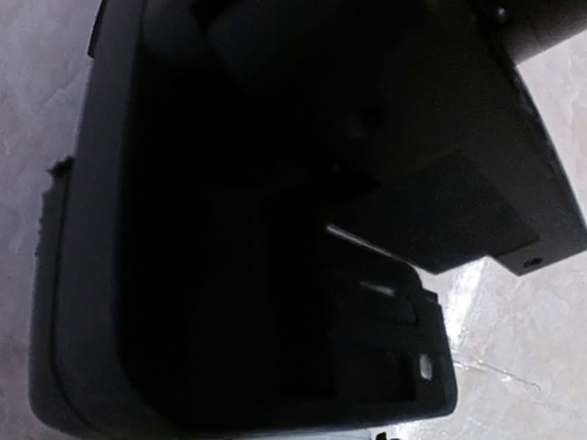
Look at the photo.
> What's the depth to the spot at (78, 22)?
17.1 cm.
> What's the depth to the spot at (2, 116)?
16.8 cm.
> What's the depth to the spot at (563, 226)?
5.4 cm.
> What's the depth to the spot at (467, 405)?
16.2 cm.
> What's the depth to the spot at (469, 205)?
4.6 cm.
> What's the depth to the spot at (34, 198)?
16.5 cm.
